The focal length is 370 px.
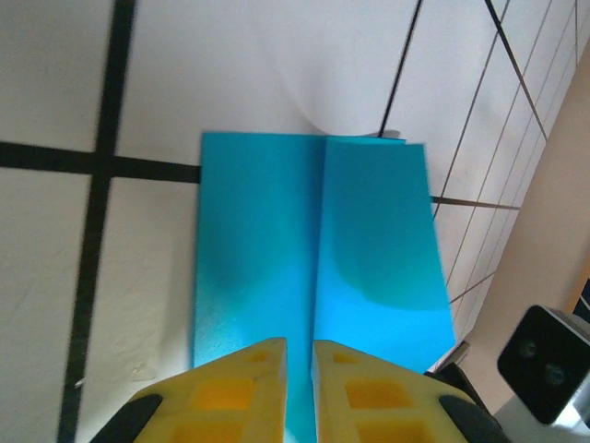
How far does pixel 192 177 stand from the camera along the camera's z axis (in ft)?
0.264

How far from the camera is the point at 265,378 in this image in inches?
2.75

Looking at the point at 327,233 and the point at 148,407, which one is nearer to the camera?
the point at 148,407

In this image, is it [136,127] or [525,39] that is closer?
[136,127]

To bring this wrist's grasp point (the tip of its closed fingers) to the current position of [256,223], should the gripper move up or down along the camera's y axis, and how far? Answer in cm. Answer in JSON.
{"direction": "up", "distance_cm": 3.4}

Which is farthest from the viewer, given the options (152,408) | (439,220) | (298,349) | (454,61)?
(439,220)

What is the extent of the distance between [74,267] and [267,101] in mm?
56

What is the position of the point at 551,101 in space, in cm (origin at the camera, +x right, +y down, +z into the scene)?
(31.0, -14.6, 43.2)

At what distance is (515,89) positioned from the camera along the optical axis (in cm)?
27.7

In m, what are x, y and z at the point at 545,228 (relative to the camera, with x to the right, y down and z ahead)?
(0.391, 0.007, 0.560)

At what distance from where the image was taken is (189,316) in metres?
0.094

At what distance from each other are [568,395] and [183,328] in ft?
0.524

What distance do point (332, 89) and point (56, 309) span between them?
88 millimetres

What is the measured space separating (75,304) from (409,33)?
133mm

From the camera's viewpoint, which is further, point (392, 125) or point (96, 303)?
point (392, 125)

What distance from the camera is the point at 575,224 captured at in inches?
21.22

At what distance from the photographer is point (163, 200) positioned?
0.077 metres

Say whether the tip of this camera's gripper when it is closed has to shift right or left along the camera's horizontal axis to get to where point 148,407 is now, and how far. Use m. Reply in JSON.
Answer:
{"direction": "left", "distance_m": 0.026}

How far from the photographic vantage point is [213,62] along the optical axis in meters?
0.075

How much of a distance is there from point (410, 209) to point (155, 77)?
3.86 inches

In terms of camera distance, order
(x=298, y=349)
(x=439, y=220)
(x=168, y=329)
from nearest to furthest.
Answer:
(x=168, y=329) → (x=298, y=349) → (x=439, y=220)

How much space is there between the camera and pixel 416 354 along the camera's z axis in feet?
0.467

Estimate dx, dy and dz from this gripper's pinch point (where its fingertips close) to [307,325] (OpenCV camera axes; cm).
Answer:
(0.4, 0.4, 4.4)

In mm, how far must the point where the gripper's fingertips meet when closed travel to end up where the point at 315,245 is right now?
42

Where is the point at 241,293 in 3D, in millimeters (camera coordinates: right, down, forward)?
(-15, 20, 105)

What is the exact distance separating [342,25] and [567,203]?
1.953 ft

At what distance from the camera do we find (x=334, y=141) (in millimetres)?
116
